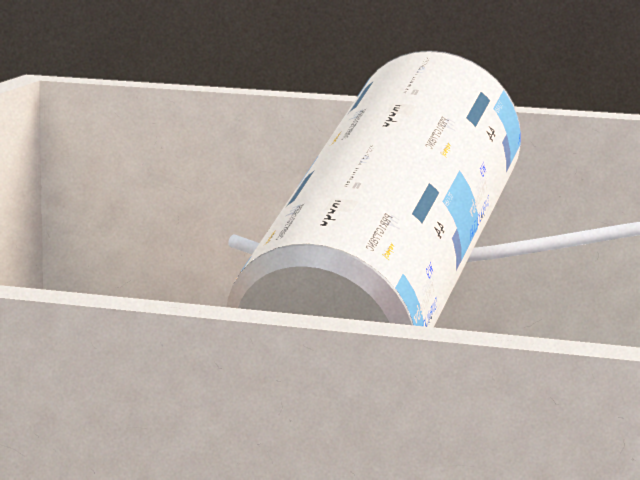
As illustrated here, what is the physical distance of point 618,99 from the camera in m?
1.405

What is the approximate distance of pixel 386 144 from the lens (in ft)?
2.159

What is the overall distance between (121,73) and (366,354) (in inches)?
32.45

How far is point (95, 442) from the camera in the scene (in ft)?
1.732

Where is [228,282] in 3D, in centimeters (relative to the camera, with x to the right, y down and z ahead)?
(-3.3, 1.5, 82.8)

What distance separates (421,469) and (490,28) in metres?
0.888

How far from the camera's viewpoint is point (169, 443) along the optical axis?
0.522 metres

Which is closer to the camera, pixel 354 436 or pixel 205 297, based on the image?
pixel 354 436

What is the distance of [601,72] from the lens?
1.398 meters

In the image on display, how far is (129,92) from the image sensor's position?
82.6 cm

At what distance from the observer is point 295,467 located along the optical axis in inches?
20.19

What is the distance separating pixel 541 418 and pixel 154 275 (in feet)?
1.191

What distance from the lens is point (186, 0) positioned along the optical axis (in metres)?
1.310

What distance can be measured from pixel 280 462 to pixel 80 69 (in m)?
0.810

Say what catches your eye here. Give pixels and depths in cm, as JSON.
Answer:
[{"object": "can", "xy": [391, 198], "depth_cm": 63.4}]

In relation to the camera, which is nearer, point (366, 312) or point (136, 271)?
point (366, 312)

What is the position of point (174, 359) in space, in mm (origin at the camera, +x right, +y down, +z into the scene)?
(-32, 27, 517)

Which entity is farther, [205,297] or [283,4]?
[283,4]
